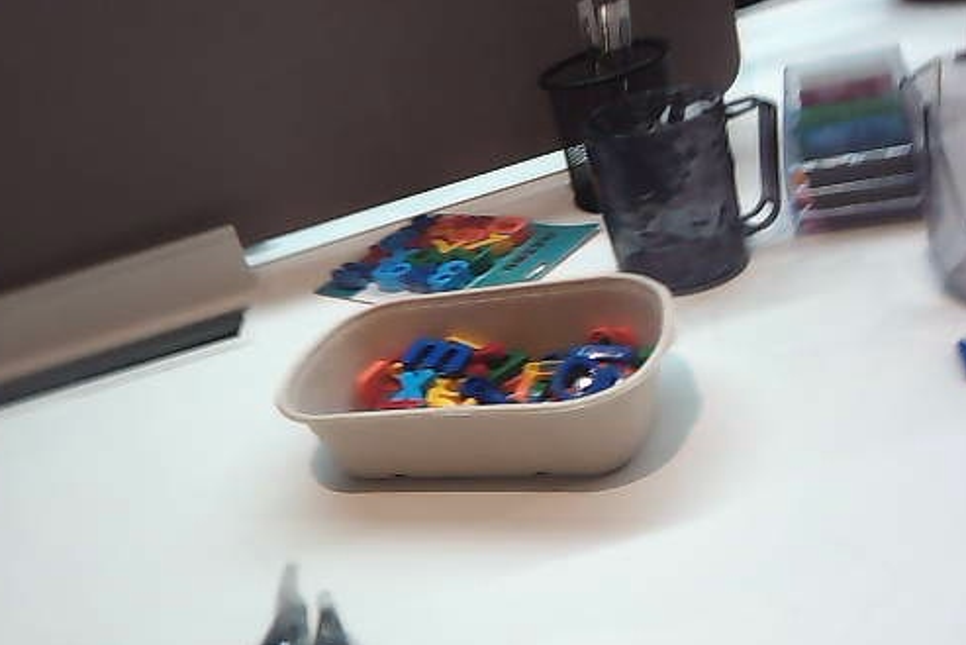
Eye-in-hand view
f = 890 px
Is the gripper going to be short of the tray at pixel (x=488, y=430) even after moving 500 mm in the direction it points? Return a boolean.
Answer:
false
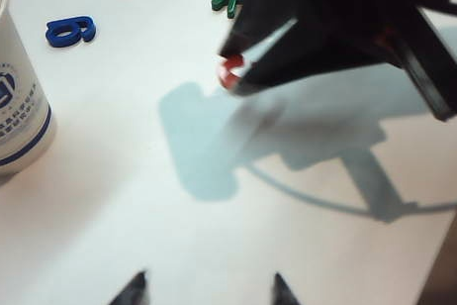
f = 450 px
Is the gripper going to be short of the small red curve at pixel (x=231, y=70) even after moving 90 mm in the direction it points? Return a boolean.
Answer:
true
